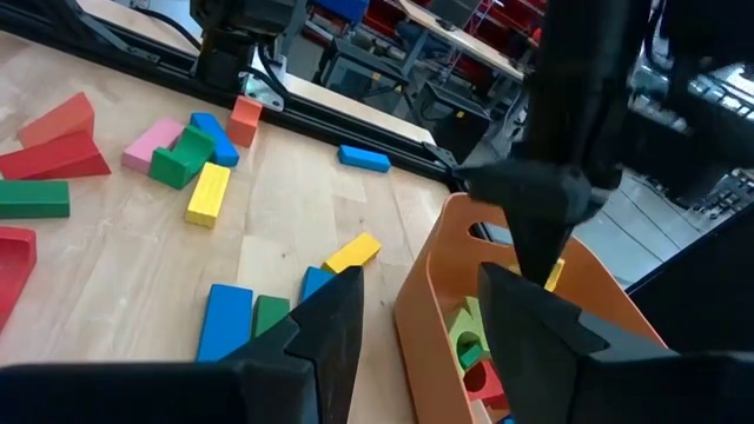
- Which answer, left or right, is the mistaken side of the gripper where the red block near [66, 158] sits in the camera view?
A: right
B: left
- A
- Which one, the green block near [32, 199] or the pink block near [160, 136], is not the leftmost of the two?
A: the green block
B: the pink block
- B
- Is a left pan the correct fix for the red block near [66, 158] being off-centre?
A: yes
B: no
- A
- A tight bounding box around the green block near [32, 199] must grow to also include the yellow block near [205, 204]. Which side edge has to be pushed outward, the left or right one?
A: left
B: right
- B
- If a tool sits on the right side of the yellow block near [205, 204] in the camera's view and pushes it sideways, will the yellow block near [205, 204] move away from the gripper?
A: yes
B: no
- A
